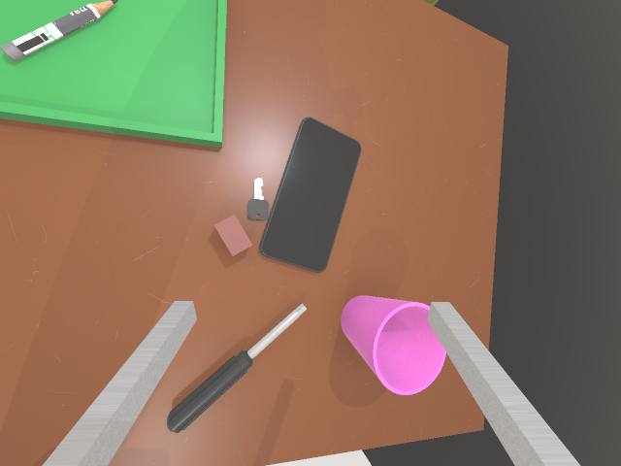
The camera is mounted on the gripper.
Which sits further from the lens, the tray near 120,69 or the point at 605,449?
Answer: The point at 605,449
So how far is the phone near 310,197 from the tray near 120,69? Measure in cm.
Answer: 19.2 centimetres
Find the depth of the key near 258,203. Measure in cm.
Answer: 23.9 centimetres
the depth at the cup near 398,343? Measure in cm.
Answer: 24.9 centimetres
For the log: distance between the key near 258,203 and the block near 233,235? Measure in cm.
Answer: 4.5 centimetres
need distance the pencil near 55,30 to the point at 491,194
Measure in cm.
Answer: 48.0 centimetres
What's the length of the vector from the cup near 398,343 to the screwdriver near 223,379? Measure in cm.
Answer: 16.7 centimetres
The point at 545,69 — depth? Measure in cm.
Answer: 138.5 centimetres
